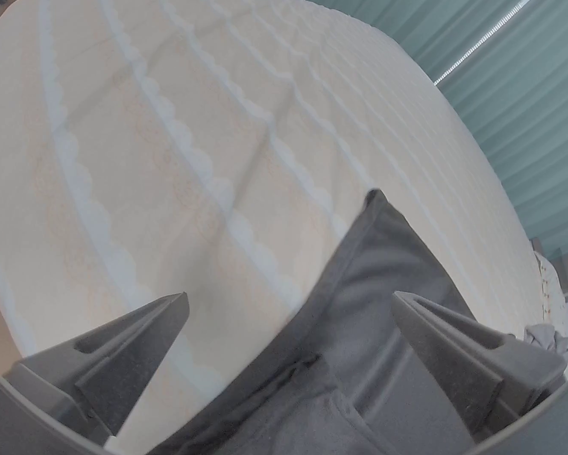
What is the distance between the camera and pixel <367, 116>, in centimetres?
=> 29 centimetres
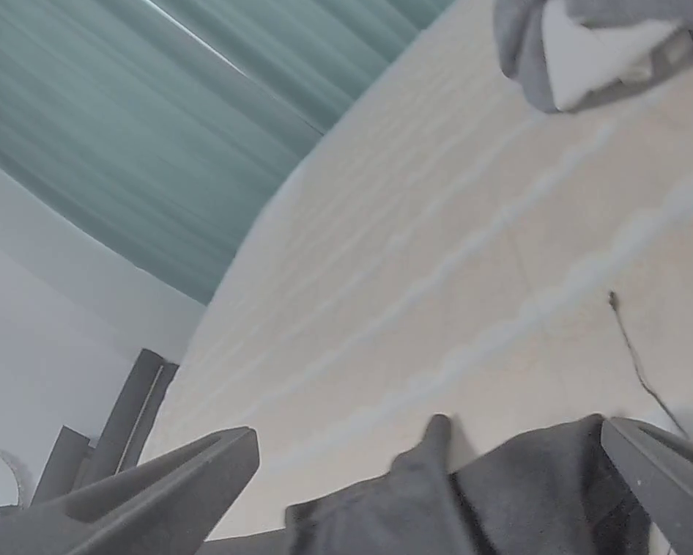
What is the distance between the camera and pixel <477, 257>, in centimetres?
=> 23 centimetres
